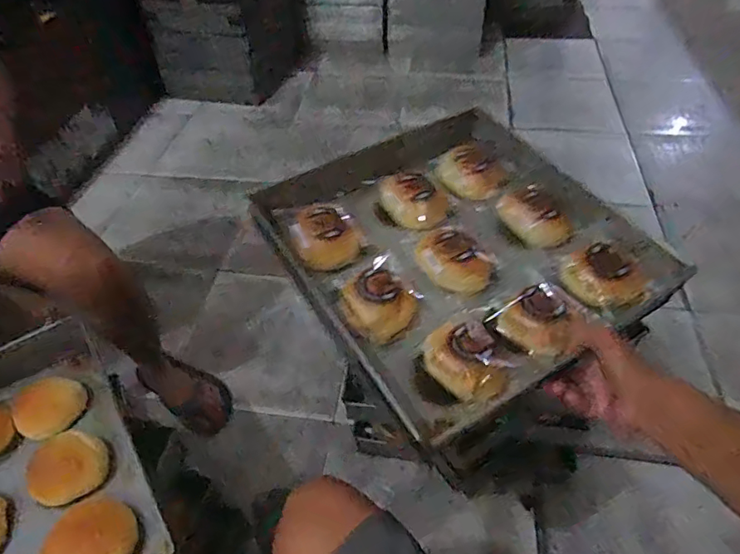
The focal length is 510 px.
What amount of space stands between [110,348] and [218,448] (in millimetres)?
285

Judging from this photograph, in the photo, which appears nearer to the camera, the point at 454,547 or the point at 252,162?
the point at 454,547

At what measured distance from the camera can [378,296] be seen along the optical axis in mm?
612

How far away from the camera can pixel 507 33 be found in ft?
7.824

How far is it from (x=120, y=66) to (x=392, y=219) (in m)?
1.601

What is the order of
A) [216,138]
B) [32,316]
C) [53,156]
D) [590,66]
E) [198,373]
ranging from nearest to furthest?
[32,316]
[198,373]
[53,156]
[216,138]
[590,66]

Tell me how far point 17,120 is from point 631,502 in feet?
6.270

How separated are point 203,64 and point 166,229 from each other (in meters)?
0.860

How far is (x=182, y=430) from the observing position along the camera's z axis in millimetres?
1017

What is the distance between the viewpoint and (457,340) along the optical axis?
0.578 meters

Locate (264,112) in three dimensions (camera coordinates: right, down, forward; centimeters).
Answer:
(-41.8, -65.1, 202.5)

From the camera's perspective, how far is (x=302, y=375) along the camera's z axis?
46.94 inches

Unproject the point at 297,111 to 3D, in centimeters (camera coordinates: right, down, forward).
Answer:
(-28.4, -65.0, 201.3)

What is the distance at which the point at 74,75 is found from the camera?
1.713 metres

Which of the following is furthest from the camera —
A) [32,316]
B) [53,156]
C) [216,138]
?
[216,138]

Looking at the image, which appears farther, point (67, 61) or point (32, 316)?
point (67, 61)

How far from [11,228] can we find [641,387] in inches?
38.49

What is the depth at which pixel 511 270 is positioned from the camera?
2.248 ft

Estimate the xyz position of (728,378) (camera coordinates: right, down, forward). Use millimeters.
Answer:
(911, 257, 1303)

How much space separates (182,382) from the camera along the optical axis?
1.060 meters

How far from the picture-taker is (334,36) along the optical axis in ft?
7.740

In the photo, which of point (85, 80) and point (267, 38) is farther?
point (267, 38)

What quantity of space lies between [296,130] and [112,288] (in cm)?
120.4
